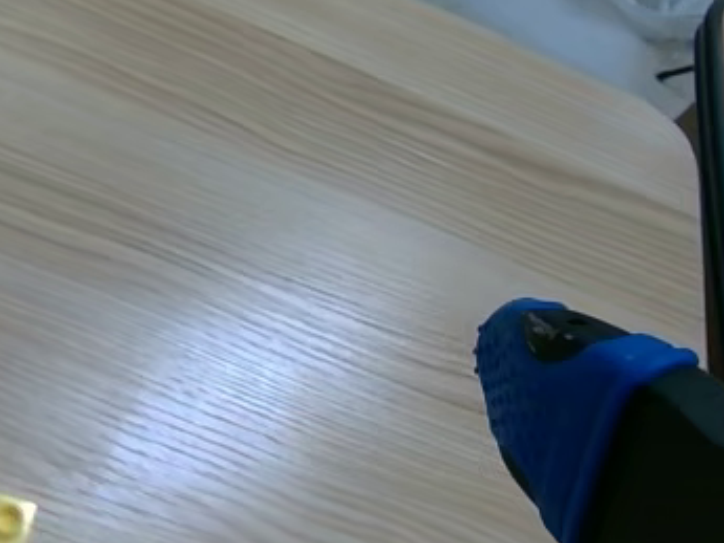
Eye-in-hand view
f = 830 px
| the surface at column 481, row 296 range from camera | 383 millimeters |
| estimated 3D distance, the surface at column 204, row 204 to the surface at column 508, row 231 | 151 millimeters |
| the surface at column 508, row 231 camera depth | 410 millimeters |
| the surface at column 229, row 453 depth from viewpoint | 298 millimeters |
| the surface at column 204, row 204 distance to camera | 349 millimeters |
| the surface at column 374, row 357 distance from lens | 344 millimeters |
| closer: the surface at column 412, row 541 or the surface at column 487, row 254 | The surface at column 412, row 541 |
